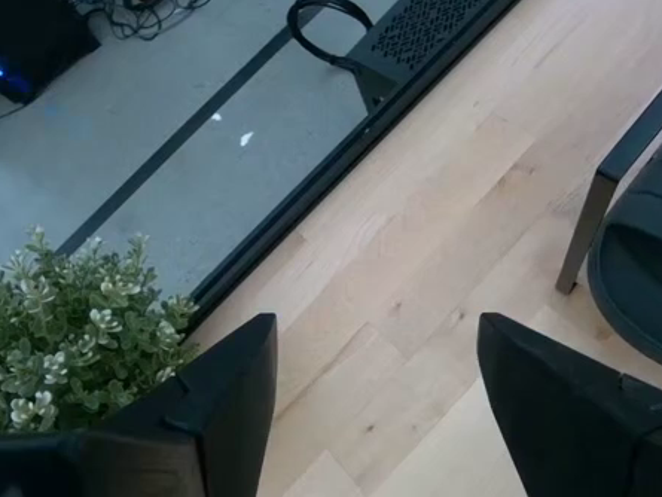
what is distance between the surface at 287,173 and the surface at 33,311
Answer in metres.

1.302 metres

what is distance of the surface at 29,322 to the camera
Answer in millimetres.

252 millimetres

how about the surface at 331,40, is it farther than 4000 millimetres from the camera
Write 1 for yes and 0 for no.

0

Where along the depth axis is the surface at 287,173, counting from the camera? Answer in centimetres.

152.2 centimetres

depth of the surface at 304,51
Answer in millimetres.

1704 millimetres

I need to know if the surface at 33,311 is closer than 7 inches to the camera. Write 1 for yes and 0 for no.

0

